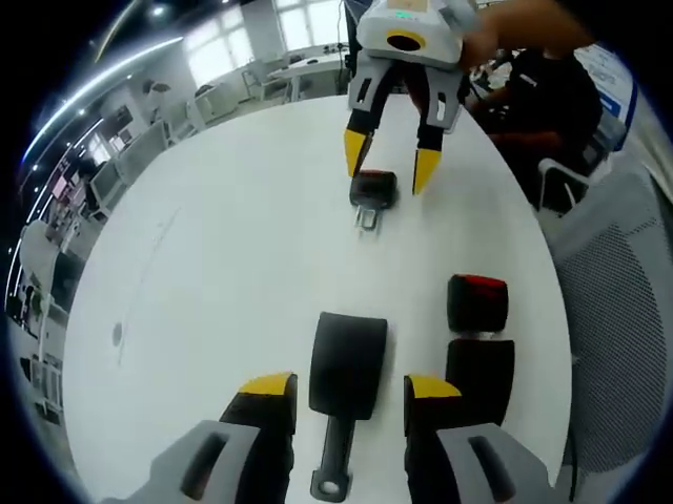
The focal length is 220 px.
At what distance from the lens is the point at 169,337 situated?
181 mm

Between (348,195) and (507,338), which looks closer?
(507,338)

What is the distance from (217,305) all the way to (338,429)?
16.4 cm

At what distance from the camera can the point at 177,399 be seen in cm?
14.3

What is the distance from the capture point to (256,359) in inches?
6.68

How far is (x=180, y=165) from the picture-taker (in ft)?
1.33

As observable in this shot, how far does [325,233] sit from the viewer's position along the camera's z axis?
22.8 cm

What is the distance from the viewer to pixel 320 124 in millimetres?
372

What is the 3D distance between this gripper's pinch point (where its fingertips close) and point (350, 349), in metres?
0.03

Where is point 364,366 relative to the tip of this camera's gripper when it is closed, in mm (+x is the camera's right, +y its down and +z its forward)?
(9, 7, 21)

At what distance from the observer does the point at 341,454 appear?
0.12 m

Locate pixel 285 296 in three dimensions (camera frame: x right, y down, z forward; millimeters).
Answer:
(-54, 26, 197)

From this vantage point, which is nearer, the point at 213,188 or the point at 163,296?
the point at 163,296

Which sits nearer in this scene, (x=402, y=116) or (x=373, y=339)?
(x=373, y=339)

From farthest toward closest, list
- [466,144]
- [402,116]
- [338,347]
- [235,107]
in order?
[235,107], [402,116], [466,144], [338,347]

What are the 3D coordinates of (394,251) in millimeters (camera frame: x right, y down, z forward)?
(47, -15, 209)

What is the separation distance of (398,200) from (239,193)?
0.22 metres

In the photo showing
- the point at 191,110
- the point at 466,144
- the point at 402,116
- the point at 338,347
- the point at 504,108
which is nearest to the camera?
the point at 338,347

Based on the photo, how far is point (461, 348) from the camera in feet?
0.44

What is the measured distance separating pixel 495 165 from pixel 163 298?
511mm

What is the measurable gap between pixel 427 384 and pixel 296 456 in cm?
12.9

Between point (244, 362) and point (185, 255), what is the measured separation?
173 mm

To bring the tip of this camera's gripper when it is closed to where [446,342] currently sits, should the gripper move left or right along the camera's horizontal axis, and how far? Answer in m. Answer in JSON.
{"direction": "right", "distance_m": 0.078}

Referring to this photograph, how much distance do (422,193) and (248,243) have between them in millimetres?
209

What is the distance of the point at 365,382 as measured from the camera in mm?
133

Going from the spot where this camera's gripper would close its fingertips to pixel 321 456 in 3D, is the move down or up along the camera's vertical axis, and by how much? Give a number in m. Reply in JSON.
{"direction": "down", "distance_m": 0.087}

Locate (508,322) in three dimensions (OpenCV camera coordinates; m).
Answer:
(0.148, 0.050, 0.160)
